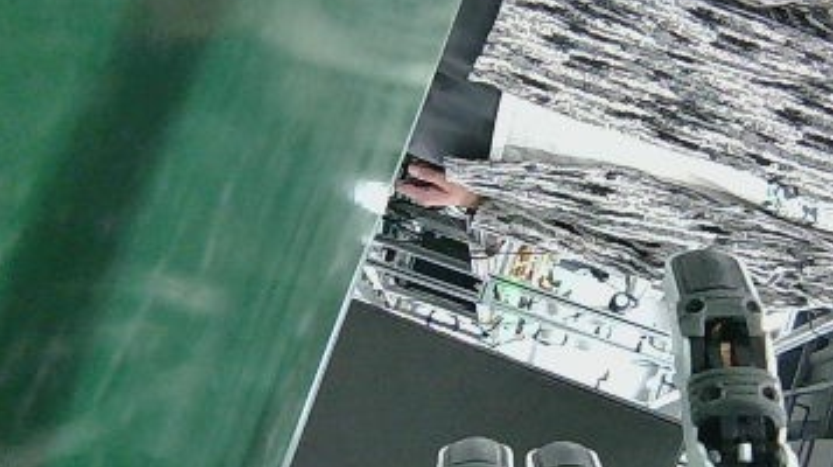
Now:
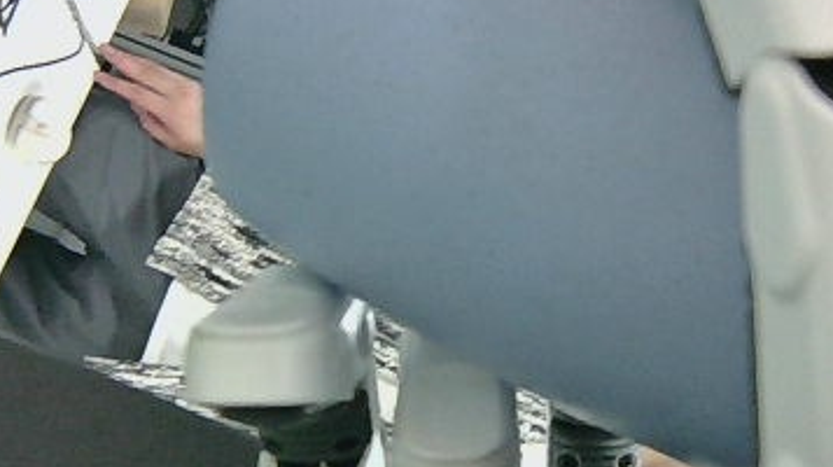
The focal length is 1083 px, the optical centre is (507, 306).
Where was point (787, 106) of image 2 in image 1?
moved
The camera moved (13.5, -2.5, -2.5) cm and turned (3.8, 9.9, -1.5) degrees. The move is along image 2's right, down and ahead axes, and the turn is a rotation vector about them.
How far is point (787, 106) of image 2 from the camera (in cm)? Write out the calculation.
Match in image 1: it moved, so can't triangulate
Estimated depth ≈ 7.7 cm
